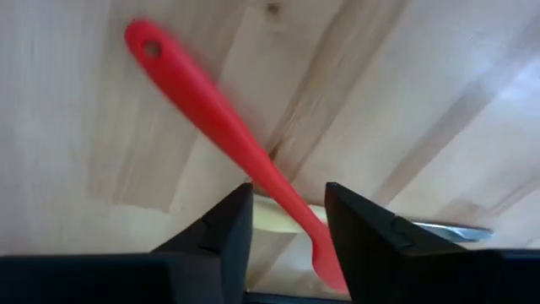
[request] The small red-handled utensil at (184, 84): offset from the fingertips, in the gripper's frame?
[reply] 4.3 cm left, 4.2 cm up and 1.1 cm forward
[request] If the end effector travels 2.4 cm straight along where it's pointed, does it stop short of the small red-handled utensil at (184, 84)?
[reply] nope
